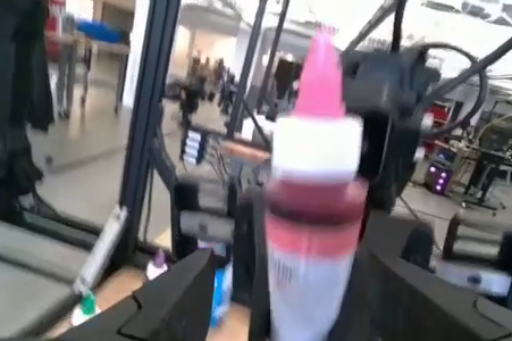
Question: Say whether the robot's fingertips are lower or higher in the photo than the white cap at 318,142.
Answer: lower

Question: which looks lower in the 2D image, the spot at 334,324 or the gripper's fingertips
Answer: the spot at 334,324

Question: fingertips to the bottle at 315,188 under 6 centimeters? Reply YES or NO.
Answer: YES

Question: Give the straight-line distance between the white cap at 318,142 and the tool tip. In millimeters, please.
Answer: 37

